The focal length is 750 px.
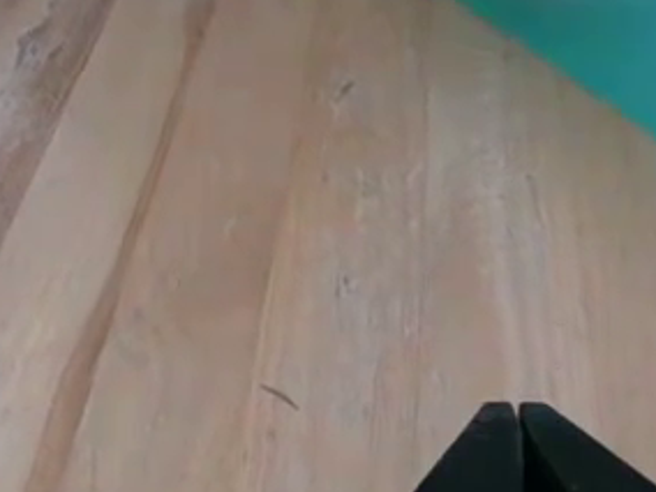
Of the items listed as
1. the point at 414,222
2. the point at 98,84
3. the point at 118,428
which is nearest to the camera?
the point at 118,428

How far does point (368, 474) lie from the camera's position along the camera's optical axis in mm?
185

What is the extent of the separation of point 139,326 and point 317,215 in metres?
0.064

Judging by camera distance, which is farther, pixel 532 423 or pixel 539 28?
pixel 539 28

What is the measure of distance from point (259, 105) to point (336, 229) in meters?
0.072

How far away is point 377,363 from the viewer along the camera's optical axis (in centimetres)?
20.6

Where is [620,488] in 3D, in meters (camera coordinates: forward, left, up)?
(0.071, -0.030, -0.025)

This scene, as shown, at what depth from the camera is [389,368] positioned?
0.204 m

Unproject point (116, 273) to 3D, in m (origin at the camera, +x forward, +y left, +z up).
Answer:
(0.247, 0.065, -0.009)

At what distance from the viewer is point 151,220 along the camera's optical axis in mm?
260

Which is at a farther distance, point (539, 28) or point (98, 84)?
point (98, 84)

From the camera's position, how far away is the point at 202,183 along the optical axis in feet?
0.875

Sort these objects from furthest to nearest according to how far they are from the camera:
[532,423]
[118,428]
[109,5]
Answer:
[109,5], [118,428], [532,423]

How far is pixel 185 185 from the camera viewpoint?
0.267 metres

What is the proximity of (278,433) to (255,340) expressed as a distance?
3.1 cm

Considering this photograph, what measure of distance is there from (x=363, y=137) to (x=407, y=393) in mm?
104

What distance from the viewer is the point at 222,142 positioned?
0.279 m

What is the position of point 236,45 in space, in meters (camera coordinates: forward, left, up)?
(0.316, 0.035, 0.080)

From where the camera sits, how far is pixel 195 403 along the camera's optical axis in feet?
0.690

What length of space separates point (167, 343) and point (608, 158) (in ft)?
0.492

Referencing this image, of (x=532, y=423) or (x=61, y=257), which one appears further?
(x=61, y=257)

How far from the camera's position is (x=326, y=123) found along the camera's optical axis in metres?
0.276

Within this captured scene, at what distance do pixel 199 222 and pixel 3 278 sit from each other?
64 mm
